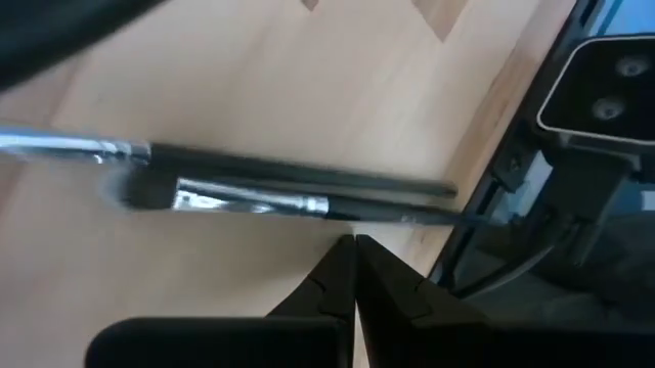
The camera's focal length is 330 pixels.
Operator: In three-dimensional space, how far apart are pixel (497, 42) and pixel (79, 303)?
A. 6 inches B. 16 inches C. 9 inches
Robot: A. 6 inches
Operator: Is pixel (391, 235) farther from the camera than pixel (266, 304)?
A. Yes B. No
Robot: A. Yes
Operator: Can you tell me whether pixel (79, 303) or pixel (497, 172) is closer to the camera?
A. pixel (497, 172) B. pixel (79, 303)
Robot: B. pixel (79, 303)
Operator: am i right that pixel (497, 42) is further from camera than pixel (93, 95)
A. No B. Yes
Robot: B. Yes
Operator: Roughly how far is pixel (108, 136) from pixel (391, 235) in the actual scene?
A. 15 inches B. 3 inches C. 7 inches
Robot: B. 3 inches
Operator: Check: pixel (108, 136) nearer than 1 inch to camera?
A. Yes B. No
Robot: B. No
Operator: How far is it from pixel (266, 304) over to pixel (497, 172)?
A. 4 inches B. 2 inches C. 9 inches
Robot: A. 4 inches
